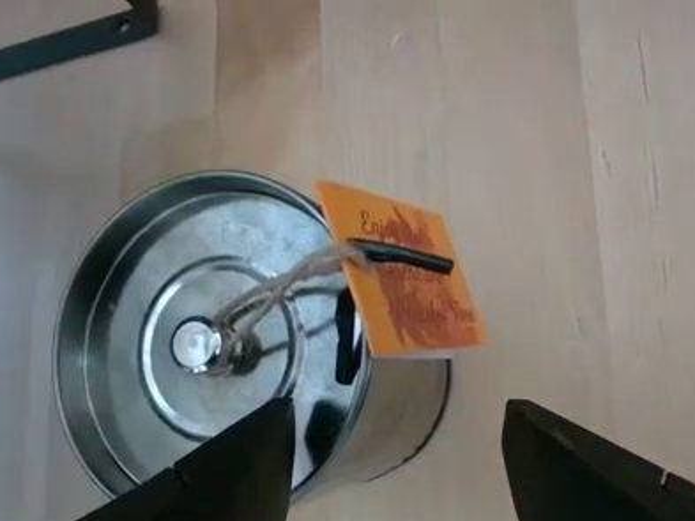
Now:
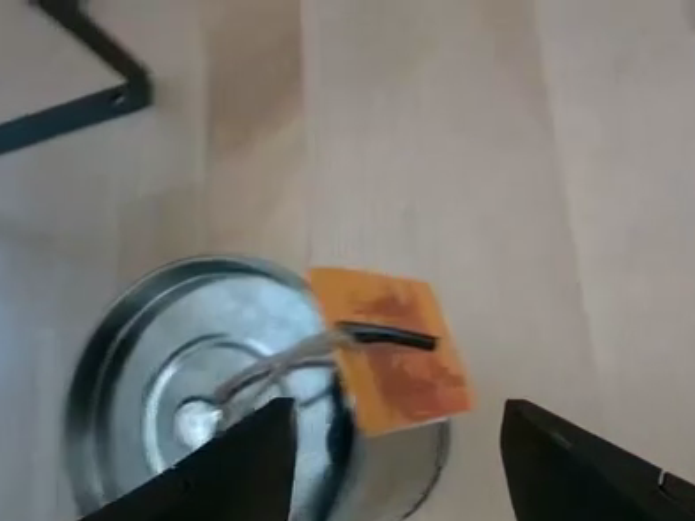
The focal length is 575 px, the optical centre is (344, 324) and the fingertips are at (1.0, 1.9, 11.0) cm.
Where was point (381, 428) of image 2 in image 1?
[389, 351]
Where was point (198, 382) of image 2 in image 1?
[200, 305]
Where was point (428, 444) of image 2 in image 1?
[434, 383]
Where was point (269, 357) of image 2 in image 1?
[274, 278]
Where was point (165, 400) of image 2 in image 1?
[164, 322]
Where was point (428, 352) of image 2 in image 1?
[442, 278]
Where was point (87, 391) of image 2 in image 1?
[82, 311]
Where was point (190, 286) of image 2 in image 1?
[192, 208]
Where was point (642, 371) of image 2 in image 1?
[658, 334]
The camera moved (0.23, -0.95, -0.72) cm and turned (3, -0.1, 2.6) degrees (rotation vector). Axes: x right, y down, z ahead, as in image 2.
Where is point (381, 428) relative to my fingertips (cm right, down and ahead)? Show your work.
Same point in image 1: (389, 351)
Lens distortion: small
With the camera's turn undone = (389, 351) rotated by (-3, 0.1, -2.6) degrees = (392, 379)
Shift in y = 379 - 428 = -49 px
Pixels from centre = 379 - 324 = 55 px
Depth = (focal length × move down - pixels from centre × move ahead) / shift = (575 × (-0.95) - 55 × (-0.72)) / (-49) = (-546.25 - (-39.6)) / (-49) = -506.65 / (-49) = 10.3 cm
Right of the camera = (x - centre x) × depth / focal length = (381 - 344) × 10.3 / 575 = 0.7 cm
Down from the camera = (y - centre y) × depth / focal length = (428 - 324) × 10.3 / 575 = 1.9 cm
Offset = (right, down, depth) - fingertips = (0.7, 1.9, 10.3) - (1.0, 1.9, 11.0) = (-0.3, 0.0, -0.7) cm
Between the fingers? yes
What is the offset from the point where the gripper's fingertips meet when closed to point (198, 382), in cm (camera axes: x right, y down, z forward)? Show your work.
Same point in image 1: (200, 305)
Lens distortion: small
With the camera's turn undone = (200, 305) rotated by (-3, 0.1, -2.6) degrees = (201, 342)
Shift in y = 342 - 382 = -40 px
Pixels from centre = 342 - 324 = 18 px
Depth = (focal length × move down - pixels from centre × move ahead) / shift = (575 × (-0.95) - 18 × (-0.72)) / (-40) = (-546.25 - (-12.96)) / (-40) = -533.29 / (-40) = 13.3 cm
Right of the camera = (x - centre x) × depth / focal length = (198 - 344) × 13.3 / 575 = -3.4 cm
Down from the camera = (y - centre y) × depth / focal length = (382 - 324) × 13.3 / 575 = 1.3 cm
Offset = (right, down, depth) - fingertips = (-3.4, 1.3, 13.3) - (1.0, 1.9, 11.0) = (-4.4, -0.6, 2.3) cm
Between the fingers? no
